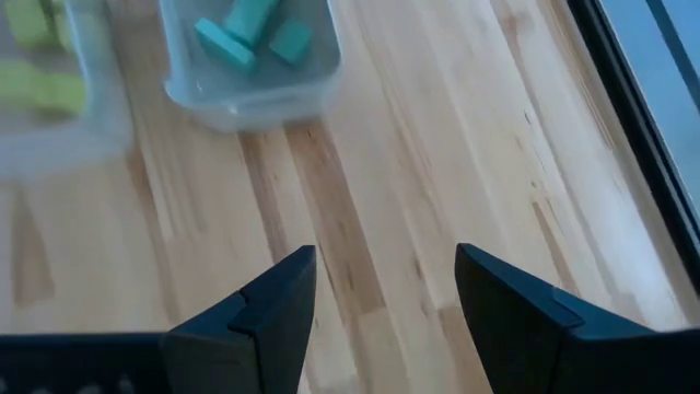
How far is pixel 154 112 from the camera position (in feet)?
1.120

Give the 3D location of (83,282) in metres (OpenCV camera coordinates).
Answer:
(-0.240, 0.075, 0.308)

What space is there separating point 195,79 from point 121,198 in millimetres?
132

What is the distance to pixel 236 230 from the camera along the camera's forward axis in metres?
0.331

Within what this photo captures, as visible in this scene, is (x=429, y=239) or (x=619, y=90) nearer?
(x=429, y=239)

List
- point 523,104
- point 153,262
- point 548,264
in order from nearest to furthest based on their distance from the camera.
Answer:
point 153,262, point 548,264, point 523,104

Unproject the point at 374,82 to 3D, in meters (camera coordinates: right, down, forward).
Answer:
(0.019, -0.120, 0.374)

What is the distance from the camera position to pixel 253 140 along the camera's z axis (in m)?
0.348

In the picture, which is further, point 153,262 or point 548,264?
point 548,264

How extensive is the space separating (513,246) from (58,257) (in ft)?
1.394

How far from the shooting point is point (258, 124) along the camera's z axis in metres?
0.338

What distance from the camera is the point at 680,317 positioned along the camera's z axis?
36.8 cm

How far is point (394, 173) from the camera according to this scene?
0.359 meters

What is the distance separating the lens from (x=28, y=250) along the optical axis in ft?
1.007

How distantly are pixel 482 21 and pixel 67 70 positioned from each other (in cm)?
43.3

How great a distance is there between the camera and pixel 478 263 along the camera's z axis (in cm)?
8.9

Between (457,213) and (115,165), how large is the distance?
1.089 feet
